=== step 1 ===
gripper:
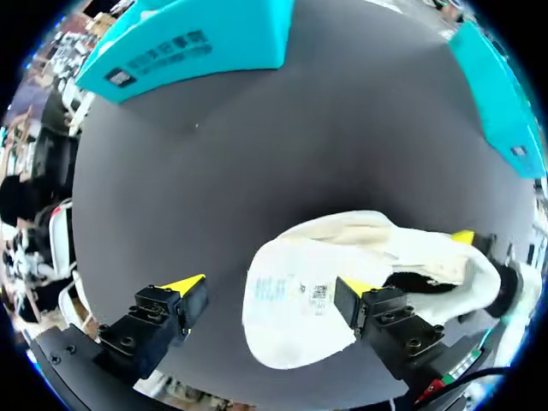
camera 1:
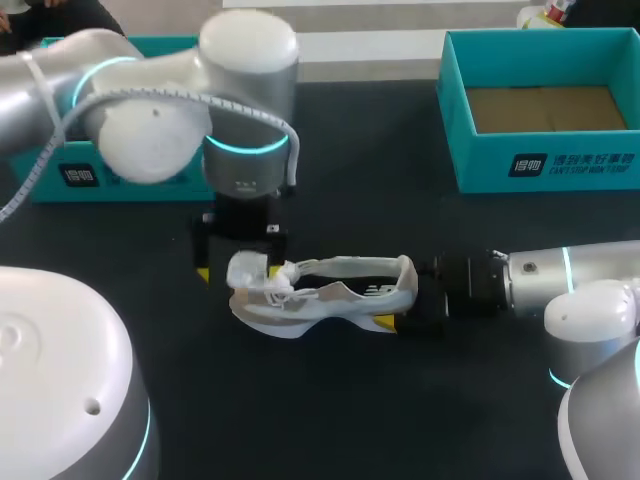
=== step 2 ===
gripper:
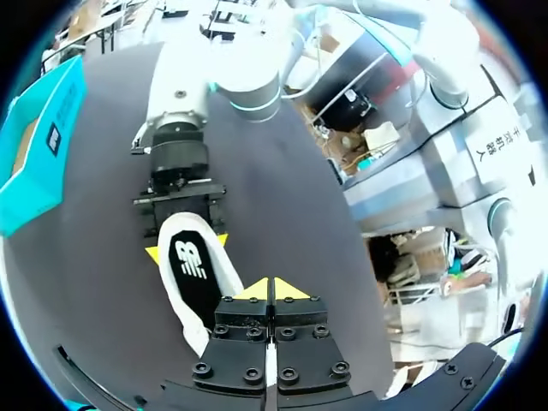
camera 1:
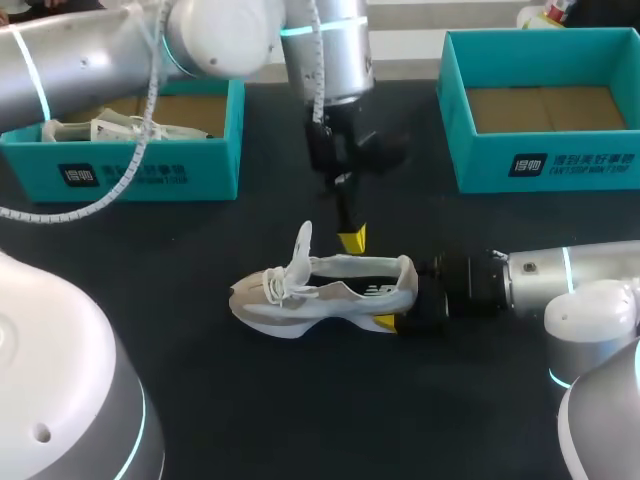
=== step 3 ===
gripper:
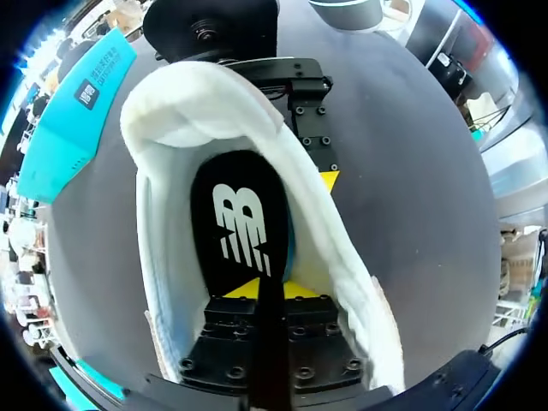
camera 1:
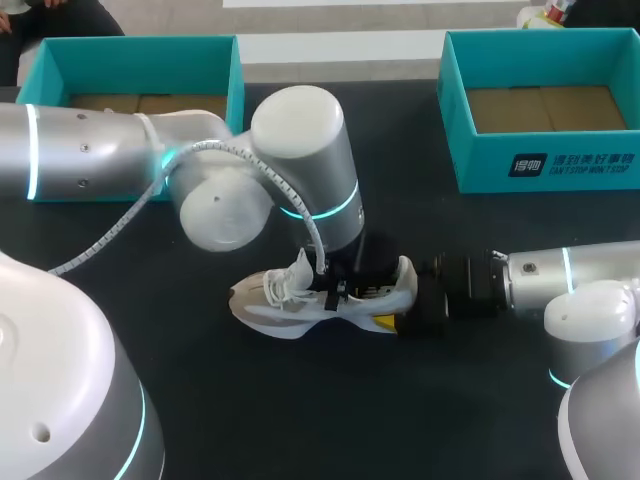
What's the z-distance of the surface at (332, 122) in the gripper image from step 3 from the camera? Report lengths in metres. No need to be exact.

0.16

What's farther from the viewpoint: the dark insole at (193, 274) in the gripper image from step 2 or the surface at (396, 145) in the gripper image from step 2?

surface at (396, 145) in the gripper image from step 2

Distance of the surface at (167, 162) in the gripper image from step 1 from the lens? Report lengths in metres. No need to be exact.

0.22

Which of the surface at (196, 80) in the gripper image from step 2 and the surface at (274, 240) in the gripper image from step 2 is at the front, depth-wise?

surface at (196, 80) in the gripper image from step 2

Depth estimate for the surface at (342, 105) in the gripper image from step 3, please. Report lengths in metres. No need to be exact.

0.16

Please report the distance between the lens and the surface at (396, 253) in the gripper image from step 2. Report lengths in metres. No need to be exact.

1.49

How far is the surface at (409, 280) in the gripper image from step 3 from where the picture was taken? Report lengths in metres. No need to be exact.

0.13

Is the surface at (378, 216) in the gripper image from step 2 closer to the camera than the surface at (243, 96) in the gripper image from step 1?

no

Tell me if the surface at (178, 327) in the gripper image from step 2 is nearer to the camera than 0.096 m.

no

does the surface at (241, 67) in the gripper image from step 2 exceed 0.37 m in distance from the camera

no

